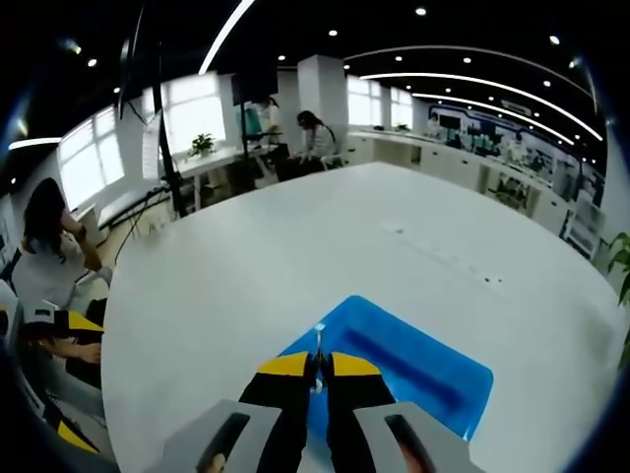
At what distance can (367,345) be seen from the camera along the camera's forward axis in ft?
0.659

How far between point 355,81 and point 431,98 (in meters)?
2.491

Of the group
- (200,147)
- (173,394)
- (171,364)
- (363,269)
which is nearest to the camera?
(173,394)

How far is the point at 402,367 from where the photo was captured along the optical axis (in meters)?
0.175

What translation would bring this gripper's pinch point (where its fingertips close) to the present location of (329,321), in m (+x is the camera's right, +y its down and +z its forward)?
(0.007, 0.002, 0.058)

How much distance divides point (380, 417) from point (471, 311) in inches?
10.29

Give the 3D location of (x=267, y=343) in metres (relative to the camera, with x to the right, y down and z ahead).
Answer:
(-0.057, 0.103, 0.215)

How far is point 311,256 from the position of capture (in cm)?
34.4

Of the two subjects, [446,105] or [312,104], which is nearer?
[312,104]

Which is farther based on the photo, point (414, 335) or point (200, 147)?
point (200, 147)

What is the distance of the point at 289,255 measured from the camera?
34.9 centimetres

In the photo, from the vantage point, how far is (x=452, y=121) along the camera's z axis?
3486mm

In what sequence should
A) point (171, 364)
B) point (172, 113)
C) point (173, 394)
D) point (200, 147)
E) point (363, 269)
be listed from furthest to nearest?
point (172, 113) → point (200, 147) → point (363, 269) → point (171, 364) → point (173, 394)

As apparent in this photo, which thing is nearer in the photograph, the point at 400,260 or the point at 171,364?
the point at 171,364

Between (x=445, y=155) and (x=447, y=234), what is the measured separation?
2.201 meters

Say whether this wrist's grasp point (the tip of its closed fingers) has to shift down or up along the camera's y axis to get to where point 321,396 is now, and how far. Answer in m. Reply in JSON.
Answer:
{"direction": "down", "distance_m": 0.072}

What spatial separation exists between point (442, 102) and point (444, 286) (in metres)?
6.794

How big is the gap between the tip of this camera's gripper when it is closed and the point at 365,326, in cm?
9.0

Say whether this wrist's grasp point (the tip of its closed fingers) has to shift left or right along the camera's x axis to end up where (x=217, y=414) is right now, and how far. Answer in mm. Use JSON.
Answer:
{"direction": "left", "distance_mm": 37}

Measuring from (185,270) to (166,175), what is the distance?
490mm

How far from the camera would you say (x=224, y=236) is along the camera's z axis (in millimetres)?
414

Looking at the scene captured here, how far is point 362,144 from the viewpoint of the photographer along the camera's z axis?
9.263 ft

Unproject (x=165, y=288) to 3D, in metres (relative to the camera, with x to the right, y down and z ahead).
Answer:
(-0.263, 0.062, 0.288)

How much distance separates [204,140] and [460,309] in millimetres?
3160

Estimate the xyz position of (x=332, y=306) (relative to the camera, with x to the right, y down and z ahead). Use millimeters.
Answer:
(18, 69, 255)

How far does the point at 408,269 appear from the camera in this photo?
0.304m

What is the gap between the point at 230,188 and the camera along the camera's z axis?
8.015 feet
